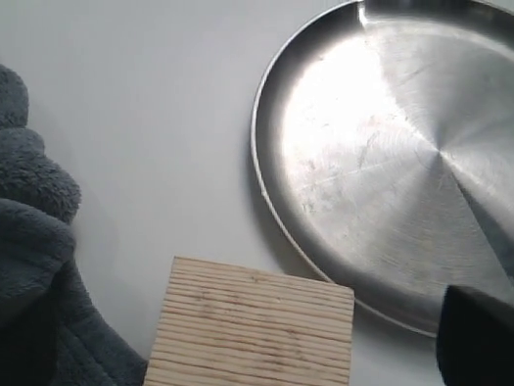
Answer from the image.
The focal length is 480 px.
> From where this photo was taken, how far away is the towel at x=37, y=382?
about 11.1cm
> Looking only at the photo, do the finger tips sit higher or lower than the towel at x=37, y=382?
higher
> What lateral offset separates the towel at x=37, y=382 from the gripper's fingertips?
left by 4.9cm
